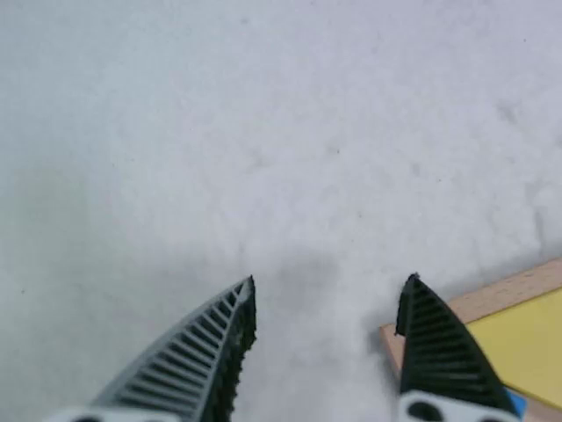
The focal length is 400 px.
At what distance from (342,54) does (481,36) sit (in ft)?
0.24

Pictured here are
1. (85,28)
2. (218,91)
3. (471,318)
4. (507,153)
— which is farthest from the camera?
(85,28)

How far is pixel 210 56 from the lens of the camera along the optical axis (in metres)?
0.21

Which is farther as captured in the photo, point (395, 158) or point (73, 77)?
point (73, 77)

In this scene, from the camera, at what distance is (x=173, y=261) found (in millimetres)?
181

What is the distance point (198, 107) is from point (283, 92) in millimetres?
44

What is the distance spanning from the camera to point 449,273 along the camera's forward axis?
6.57 inches

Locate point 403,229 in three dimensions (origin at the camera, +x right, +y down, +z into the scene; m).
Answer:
(0.053, 0.008, 0.172)

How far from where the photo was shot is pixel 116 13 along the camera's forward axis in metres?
0.23

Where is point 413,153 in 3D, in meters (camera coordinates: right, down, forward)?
(0.061, -0.027, 0.185)

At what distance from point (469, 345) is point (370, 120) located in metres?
0.13

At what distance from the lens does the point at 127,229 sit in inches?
7.31

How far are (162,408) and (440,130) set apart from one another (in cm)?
16.5

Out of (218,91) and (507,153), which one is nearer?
(507,153)

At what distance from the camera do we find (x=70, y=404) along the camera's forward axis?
16.6 centimetres

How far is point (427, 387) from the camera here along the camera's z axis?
8.4cm

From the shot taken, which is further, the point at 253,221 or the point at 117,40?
the point at 117,40

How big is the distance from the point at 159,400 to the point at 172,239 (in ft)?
0.36

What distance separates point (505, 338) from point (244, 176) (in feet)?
0.42

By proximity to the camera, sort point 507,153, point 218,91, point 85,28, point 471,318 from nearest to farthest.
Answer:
point 471,318, point 507,153, point 218,91, point 85,28

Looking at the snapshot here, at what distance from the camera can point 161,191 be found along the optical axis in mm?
190

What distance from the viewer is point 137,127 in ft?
0.66

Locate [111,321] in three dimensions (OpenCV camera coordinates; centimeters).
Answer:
(-7.5, 4.8, 17.5)
